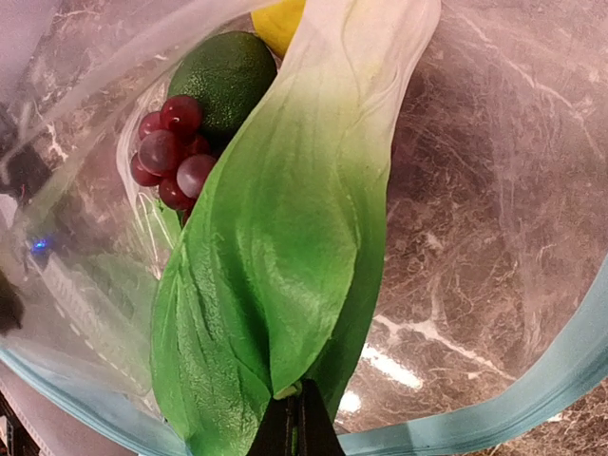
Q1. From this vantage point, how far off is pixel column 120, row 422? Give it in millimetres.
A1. 308

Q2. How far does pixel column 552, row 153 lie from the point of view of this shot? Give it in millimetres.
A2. 195

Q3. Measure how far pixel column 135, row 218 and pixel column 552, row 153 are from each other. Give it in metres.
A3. 0.378

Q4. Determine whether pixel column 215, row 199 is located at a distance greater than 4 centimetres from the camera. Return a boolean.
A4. True

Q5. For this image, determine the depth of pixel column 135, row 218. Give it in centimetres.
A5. 29.8

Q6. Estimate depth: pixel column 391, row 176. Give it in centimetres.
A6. 23.1

